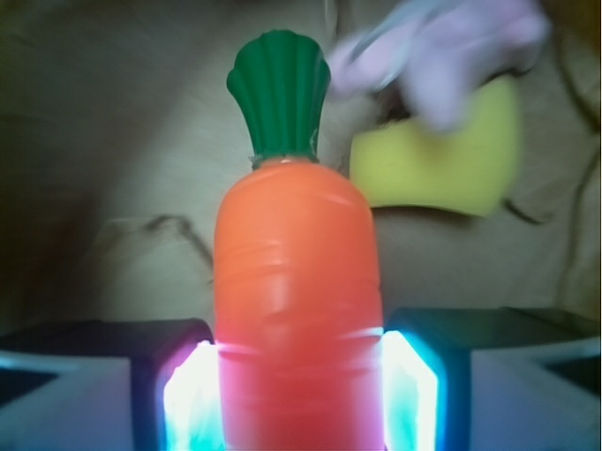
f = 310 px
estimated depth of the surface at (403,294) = 12.6 cm
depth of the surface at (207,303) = 13.2 cm
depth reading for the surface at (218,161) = 13.9 cm
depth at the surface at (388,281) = 12.7 cm
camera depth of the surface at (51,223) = 12.5 cm
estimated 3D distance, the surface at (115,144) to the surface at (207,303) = 7.9 cm
